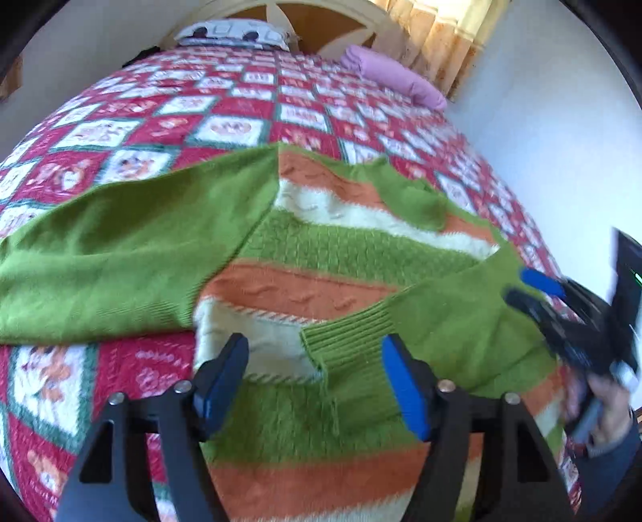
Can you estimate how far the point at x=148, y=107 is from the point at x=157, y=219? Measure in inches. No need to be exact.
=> Straight line: 11 in.
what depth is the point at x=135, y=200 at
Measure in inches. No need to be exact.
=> 6 in, roughly.
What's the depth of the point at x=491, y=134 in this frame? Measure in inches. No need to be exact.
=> 58 in or so.
